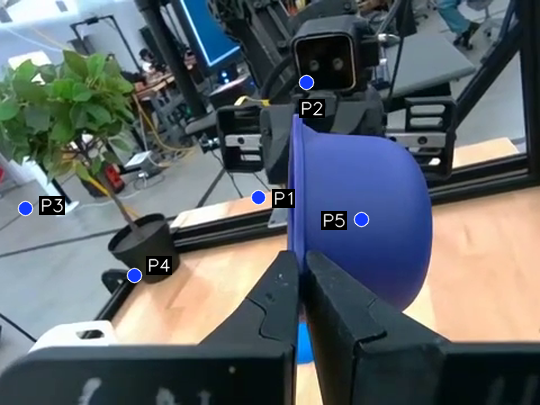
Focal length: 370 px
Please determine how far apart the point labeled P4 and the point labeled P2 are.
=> 22.6 inches
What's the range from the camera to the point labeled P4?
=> 28.3 inches
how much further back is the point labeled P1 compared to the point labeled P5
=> 28.3 inches
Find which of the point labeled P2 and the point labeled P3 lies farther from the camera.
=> the point labeled P3
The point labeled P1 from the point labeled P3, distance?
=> 219.3 inches
